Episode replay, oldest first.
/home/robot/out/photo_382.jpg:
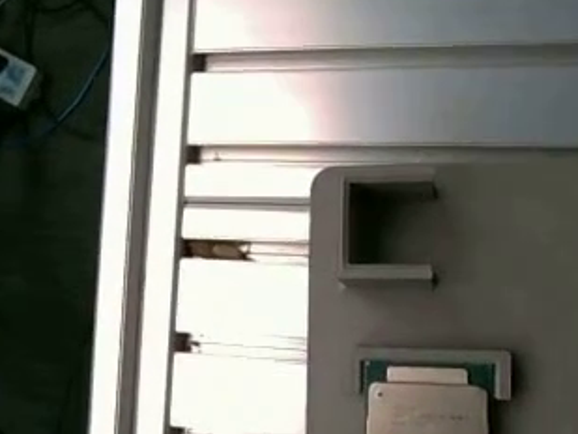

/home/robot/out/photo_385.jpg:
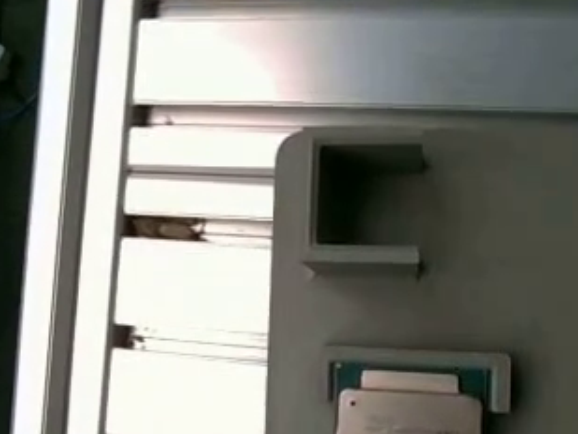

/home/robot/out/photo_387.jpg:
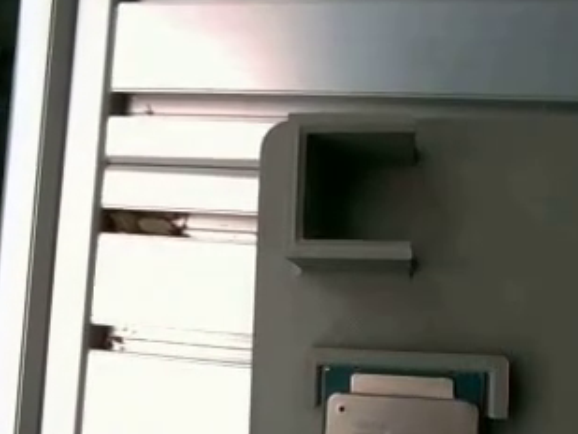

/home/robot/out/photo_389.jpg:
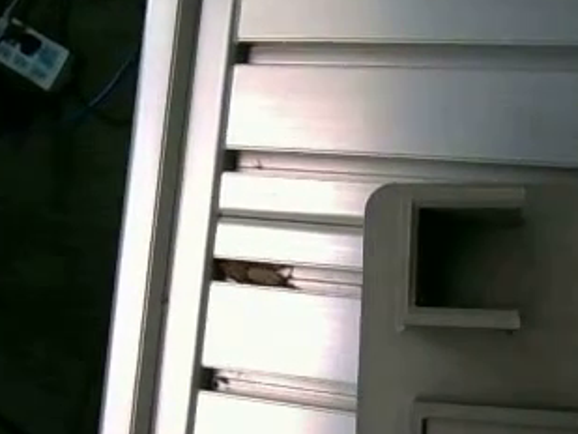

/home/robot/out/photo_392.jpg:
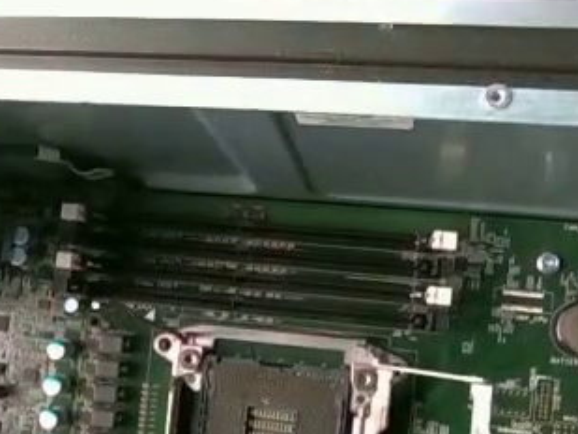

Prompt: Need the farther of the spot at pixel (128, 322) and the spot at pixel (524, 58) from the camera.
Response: the spot at pixel (128, 322)

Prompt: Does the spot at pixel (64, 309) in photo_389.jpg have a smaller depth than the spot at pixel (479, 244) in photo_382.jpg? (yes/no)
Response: no

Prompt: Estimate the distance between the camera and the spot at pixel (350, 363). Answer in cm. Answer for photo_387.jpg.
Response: 20.5 centimetres

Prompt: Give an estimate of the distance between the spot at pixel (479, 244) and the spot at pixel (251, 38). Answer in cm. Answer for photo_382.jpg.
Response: 12.4 centimetres

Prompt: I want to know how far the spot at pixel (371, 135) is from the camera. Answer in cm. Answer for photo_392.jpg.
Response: 21.3 centimetres

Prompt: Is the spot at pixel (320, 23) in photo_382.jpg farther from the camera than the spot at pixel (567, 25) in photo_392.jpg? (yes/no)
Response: yes

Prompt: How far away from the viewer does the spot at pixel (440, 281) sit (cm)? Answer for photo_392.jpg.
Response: 28.1 centimetres

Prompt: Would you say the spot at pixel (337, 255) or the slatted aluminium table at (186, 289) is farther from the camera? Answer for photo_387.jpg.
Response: the slatted aluminium table at (186, 289)

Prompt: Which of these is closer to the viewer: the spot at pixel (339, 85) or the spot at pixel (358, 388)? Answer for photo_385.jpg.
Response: the spot at pixel (358, 388)

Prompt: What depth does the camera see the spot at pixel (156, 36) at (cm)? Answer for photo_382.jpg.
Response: 31.6 centimetres

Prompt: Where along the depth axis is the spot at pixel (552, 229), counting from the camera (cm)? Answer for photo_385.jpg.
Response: 22.4 centimetres

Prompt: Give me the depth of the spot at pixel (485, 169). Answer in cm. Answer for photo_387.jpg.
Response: 21.8 centimetres

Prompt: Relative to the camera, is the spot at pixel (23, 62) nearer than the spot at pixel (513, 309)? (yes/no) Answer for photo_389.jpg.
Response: no

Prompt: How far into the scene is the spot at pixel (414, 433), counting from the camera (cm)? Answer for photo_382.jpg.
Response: 25.6 centimetres

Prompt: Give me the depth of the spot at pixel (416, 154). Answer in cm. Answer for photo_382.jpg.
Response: 29.2 centimetres

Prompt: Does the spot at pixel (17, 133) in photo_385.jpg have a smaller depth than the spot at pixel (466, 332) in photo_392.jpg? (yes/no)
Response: no

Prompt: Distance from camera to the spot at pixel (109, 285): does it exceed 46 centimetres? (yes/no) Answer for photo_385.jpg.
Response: no

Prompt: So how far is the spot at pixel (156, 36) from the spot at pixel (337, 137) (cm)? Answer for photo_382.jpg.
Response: 8.8 centimetres

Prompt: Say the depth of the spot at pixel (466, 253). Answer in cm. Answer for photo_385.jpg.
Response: 22.7 centimetres

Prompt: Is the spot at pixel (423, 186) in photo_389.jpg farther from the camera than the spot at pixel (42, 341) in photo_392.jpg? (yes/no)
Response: no

